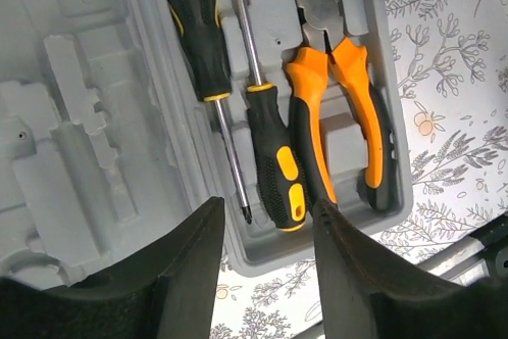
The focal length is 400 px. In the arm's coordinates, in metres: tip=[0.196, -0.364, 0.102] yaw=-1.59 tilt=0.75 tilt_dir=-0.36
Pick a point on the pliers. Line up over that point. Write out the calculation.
Pliers: at (327, 47)
Going straight down, the gripper lands at: (226, 165)
Gap right in the picture ~ 0.055 m
Gap up in the picture ~ 0.065 m
Picture right, in the arm's axes = (cos(yaw), sin(yaw)) = (cos(-1.59), sin(-1.59)) = (-0.019, -1.000)
Picture up, in the arm's axes = (-sin(yaw), cos(yaw)) = (1.000, -0.019)
Move = gap right * picture right + gap up * picture up = 0.055 * (-0.019, -1.000) + 0.065 * (1.000, -0.019) = (0.064, -0.056) m
Goal = tip + move = (0.196, -0.364) + (0.064, -0.056) = (0.260, -0.420) m
Distance to move = sqrt(0.064**2 + (-0.056)**2) = 0.085 m
Lined up already (within 0.02 m)? 0.085 >= 0.02, so no
